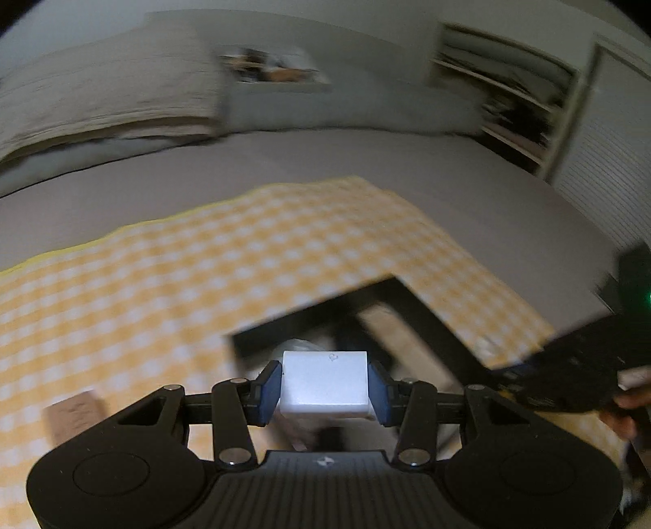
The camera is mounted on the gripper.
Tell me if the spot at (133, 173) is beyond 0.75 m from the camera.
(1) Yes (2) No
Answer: 2
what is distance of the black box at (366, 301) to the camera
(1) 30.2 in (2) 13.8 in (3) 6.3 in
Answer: 2
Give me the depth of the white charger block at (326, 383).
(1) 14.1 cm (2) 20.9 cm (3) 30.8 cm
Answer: 1
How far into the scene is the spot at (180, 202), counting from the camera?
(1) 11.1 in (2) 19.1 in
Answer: 2
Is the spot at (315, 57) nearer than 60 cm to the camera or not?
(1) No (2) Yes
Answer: 1
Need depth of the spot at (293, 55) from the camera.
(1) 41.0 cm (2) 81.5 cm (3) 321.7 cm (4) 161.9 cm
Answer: 2
